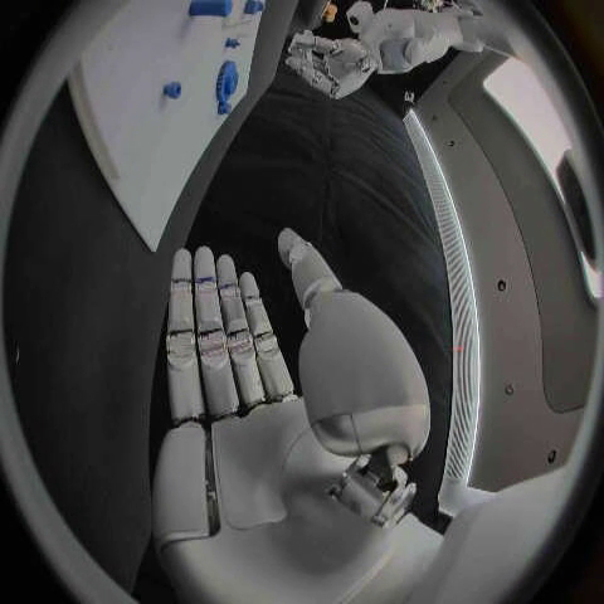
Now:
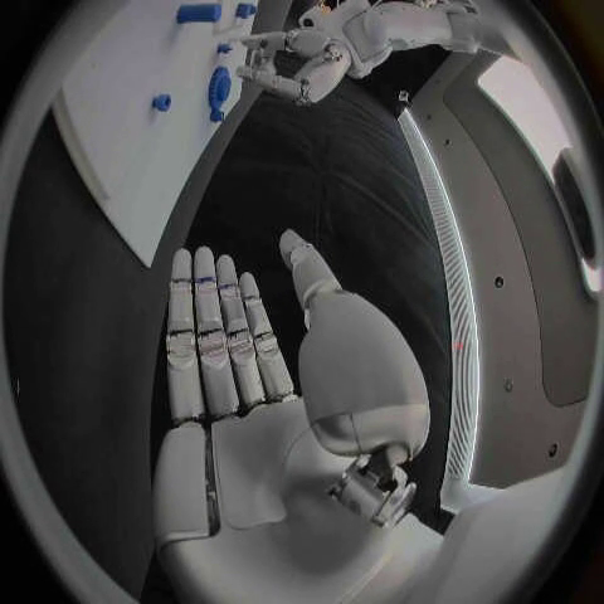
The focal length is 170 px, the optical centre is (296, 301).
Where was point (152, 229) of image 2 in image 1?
[159, 214]
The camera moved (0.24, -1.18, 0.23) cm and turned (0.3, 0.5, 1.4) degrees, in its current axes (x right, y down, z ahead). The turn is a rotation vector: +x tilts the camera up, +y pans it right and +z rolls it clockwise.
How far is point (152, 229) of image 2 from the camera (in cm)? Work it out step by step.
Same point in image 1: (159, 214)
Lens distortion: too large to triangulate
Depth: about 17.3 cm
